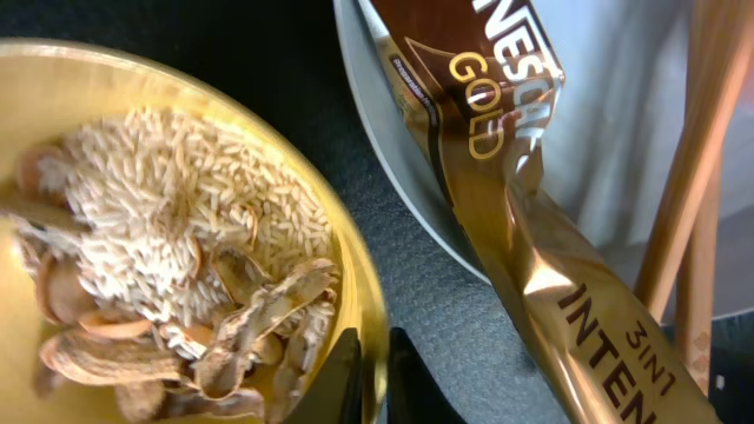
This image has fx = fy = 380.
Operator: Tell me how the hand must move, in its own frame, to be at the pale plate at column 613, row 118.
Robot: 2.8 inches right / 1.9 inches up / 1.7 inches forward.
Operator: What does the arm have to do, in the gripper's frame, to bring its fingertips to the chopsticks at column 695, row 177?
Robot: 3.1 inches right / 1.5 inches up / 0.6 inches forward.
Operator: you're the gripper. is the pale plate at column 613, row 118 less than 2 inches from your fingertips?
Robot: No.
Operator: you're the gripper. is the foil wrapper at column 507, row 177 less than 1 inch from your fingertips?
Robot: No.
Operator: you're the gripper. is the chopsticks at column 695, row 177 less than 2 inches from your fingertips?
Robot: No.
